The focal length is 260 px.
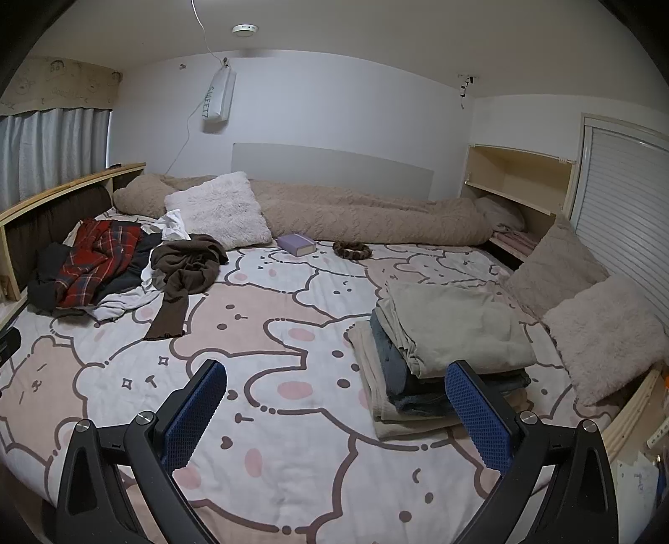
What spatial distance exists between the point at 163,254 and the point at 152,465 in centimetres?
75.3

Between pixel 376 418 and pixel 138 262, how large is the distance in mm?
792

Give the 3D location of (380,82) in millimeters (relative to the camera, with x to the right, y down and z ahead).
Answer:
(248, -1052, 1137)

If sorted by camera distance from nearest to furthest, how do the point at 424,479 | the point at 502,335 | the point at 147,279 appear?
1. the point at 424,479
2. the point at 502,335
3. the point at 147,279

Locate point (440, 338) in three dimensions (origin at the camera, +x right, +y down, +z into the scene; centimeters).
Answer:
(16.1, 10.0, 36.1)

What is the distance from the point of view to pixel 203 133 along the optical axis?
111.5 centimetres

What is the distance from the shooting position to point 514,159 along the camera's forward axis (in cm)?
115.5

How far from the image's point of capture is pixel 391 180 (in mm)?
1402

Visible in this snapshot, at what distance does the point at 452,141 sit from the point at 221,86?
1.340m

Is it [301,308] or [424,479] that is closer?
[424,479]

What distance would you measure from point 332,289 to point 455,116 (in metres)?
1.354

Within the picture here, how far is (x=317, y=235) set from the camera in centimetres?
110.9

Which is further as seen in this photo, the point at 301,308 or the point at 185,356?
the point at 301,308

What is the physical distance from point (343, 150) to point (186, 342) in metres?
1.205

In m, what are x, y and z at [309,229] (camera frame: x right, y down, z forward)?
(-0.107, -0.184, 1.100)

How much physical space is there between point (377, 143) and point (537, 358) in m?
1.268

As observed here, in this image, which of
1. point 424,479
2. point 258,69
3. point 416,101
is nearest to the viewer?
point 424,479

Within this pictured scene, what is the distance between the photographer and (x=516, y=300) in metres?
0.815

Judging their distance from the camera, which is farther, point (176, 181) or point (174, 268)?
point (176, 181)

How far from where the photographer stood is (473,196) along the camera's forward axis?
146.8 centimetres

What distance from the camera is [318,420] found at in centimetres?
36.5

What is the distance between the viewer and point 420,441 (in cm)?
33.0

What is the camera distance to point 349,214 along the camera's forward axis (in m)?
1.151
